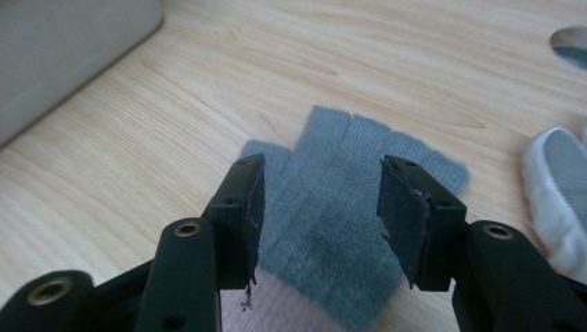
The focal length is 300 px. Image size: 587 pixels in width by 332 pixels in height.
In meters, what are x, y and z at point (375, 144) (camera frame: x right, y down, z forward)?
(0.046, -0.012, 0.167)

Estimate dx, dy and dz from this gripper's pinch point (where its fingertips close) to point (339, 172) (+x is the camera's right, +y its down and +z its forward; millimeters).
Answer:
(16, -3, 48)

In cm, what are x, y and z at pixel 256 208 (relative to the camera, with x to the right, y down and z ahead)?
(-1.1, 1.2, 8.8)

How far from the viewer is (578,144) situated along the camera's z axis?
0.465 ft

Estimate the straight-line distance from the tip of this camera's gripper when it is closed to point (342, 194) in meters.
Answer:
0.04

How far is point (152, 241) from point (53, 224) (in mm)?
62

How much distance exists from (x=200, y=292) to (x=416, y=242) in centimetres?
5.4

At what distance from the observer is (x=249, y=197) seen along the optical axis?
80 mm

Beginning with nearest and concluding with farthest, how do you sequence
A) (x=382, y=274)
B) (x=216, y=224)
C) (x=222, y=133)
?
(x=216, y=224), (x=382, y=274), (x=222, y=133)

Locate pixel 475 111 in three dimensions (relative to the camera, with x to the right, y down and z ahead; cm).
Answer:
(11.3, -3.4, 18.6)

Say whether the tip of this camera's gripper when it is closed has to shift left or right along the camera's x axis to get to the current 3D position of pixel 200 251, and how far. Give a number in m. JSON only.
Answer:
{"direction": "left", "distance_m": 0.028}

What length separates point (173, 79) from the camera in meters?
0.22

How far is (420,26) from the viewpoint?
9.18 inches

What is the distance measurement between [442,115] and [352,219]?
0.313 ft

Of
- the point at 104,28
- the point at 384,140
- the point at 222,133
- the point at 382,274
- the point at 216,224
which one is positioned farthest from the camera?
the point at 104,28

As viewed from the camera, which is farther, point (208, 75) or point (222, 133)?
point (208, 75)

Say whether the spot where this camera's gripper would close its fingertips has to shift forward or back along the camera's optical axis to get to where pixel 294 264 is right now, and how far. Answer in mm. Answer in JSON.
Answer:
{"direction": "forward", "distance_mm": 27}

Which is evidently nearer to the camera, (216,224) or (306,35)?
(216,224)

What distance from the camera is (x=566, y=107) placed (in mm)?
182

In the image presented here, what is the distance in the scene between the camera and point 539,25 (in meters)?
0.22

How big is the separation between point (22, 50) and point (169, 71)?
0.08 m

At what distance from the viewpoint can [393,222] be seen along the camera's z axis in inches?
3.64

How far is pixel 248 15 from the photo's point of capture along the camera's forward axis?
25.9 centimetres

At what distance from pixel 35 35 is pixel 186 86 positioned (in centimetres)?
9.0

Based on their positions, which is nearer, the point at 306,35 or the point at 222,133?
the point at 222,133

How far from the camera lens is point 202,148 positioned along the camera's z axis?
0.19 m

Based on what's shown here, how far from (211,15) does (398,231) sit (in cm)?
25.4
